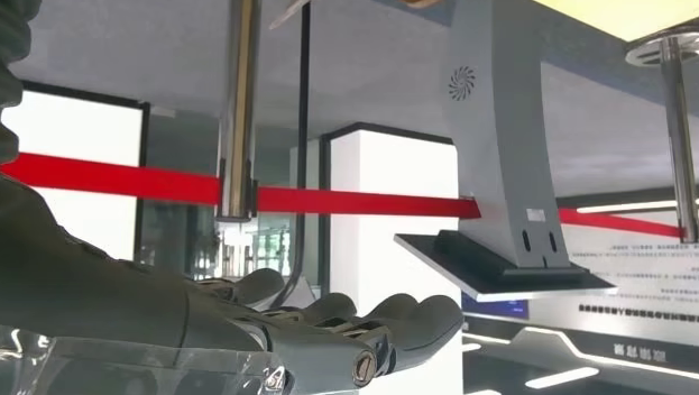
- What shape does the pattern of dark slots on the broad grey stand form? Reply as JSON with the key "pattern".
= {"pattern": "circular swirl"}
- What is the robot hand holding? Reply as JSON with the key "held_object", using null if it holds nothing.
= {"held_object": null}
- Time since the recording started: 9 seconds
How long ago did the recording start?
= 9 seconds ago
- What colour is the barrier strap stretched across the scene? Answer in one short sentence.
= The barrier strap is red.
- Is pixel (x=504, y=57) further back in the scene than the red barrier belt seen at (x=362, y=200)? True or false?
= true
